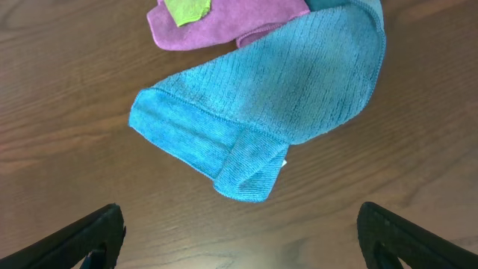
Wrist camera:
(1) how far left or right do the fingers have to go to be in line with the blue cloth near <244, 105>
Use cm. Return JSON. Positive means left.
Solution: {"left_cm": -0.7}
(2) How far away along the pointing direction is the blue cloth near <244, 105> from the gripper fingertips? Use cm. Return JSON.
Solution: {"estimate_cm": 18.2}
